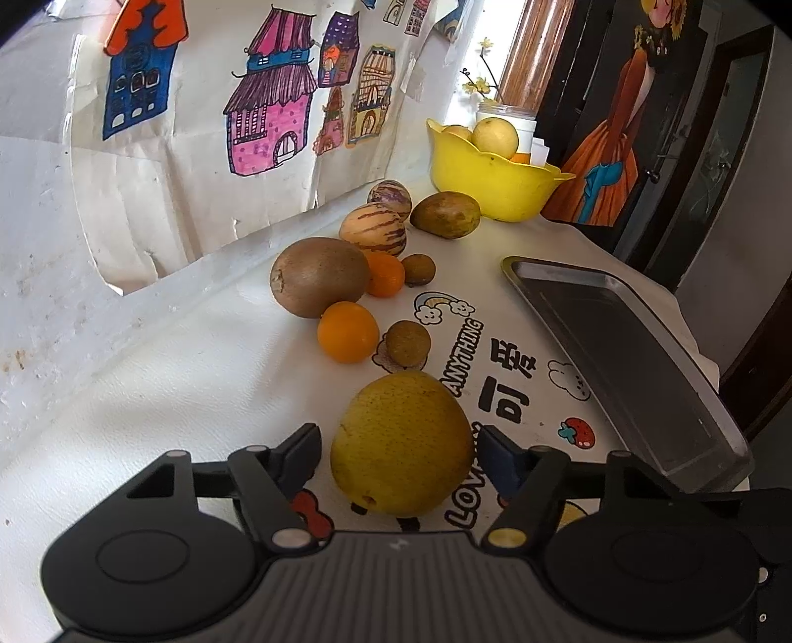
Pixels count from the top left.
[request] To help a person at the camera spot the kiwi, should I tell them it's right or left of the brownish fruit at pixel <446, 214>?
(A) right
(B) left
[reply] (B)
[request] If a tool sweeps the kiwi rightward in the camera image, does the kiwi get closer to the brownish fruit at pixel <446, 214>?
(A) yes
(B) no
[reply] (A)
